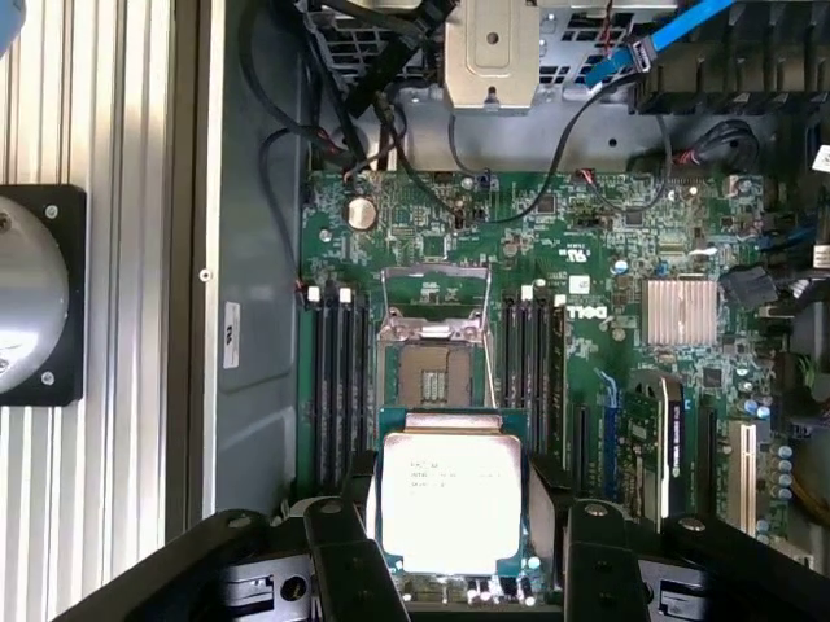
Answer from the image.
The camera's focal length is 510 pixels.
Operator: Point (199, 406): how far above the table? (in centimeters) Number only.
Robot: 17.1
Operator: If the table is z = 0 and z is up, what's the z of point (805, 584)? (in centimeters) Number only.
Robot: 27.7
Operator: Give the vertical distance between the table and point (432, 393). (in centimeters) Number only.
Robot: 2.0
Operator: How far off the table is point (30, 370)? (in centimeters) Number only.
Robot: 1.6
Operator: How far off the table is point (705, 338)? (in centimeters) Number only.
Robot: 2.4
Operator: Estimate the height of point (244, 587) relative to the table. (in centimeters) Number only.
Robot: 27.1
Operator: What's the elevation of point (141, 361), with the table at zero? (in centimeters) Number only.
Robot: 0.0
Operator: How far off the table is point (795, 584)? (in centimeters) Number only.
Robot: 27.7
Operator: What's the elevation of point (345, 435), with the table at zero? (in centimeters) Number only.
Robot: 2.0
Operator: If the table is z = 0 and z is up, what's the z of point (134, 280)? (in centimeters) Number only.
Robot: 0.0
